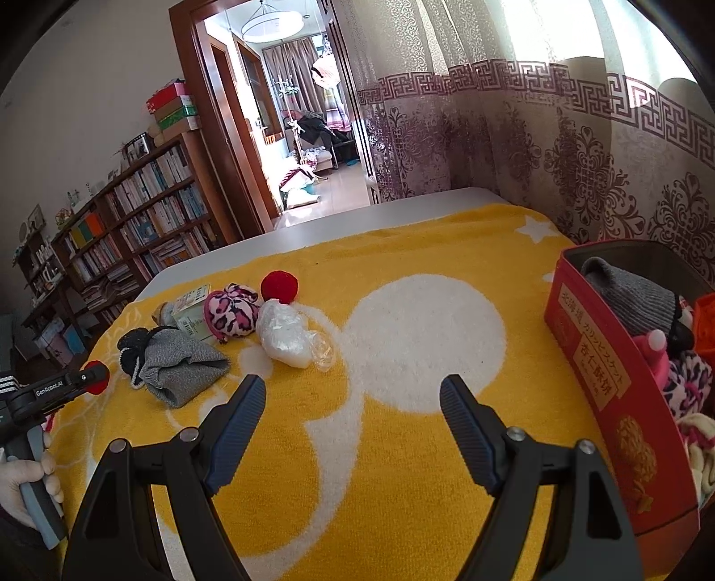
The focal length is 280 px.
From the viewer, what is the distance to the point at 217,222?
1.359 meters

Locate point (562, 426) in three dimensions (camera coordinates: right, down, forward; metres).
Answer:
(0.129, 0.074, 0.119)

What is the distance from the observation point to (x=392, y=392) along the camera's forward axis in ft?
0.585

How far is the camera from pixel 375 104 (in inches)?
24.70

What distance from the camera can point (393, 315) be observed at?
240 mm

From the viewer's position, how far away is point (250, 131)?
6.873 feet

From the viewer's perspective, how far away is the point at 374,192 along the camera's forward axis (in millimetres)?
1410

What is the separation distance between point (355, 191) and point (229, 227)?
1.833m

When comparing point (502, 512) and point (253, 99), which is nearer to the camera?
point (502, 512)

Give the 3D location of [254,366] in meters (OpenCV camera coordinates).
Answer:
(-0.085, 0.054, 0.229)

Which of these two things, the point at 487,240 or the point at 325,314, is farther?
the point at 487,240

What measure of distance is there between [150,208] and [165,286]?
1288 mm

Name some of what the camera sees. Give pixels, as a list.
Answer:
- crumpled clear plastic bag [288, 336]
- grey knit sock [630, 294]
- tall red printed biscuit tin [595, 356]

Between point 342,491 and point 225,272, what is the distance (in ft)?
1.247

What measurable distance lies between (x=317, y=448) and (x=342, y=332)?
0.106 m

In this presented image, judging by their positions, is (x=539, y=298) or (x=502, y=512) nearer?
(x=502, y=512)

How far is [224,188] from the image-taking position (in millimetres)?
1427

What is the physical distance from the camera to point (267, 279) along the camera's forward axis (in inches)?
11.13
